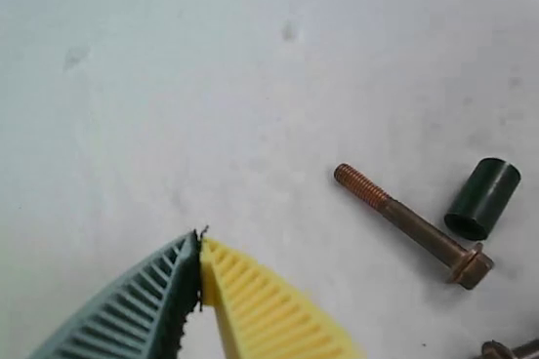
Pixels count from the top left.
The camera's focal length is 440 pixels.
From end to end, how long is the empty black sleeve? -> around 3.7 centimetres
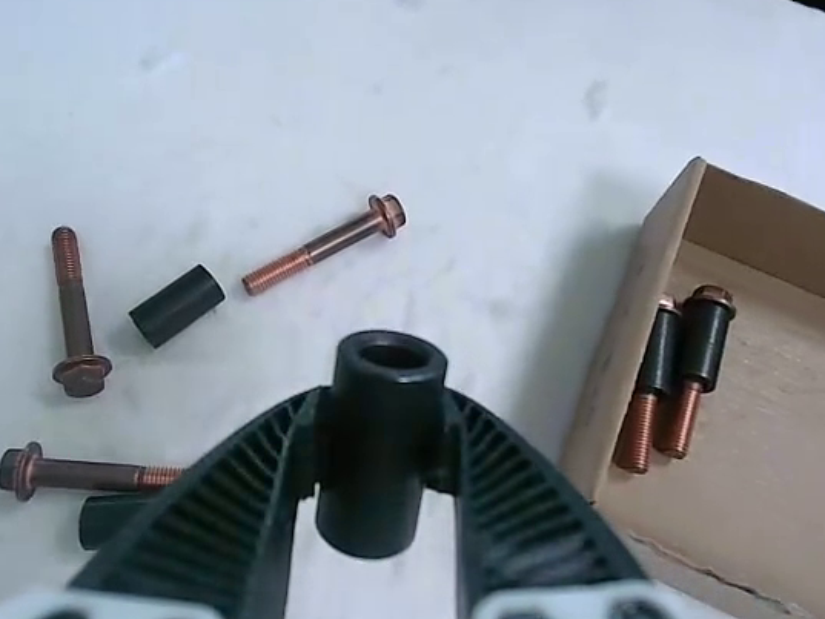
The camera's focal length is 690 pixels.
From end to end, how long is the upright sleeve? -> around 4.4 centimetres
